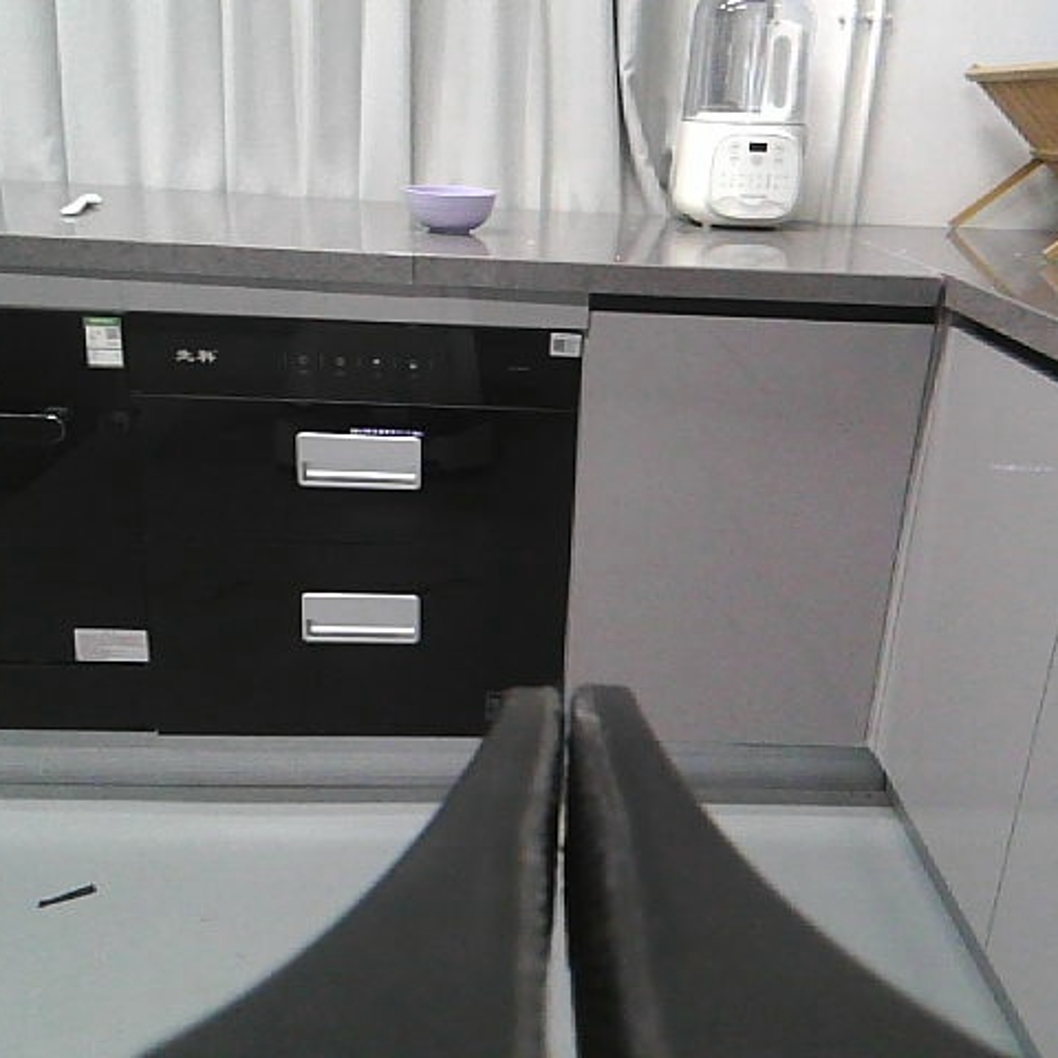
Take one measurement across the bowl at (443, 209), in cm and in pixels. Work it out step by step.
Physical size ≈ 11.1 cm
Endpoints: (411, 209), (490, 209)
Apparent size = 490 − 411 = 79 px
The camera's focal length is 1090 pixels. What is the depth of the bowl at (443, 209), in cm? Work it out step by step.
Distance = focal length × physical size / apparent size = 1090 × 11.1 / 79 = 153.2 cm
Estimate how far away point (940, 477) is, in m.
1.418
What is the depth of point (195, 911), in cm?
142.2
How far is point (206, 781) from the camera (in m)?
1.640
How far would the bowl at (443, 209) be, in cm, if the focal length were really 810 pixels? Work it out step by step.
Distance = focal length × physical size / apparent size = 810 × 11.1 / 79 = 113.8 cm
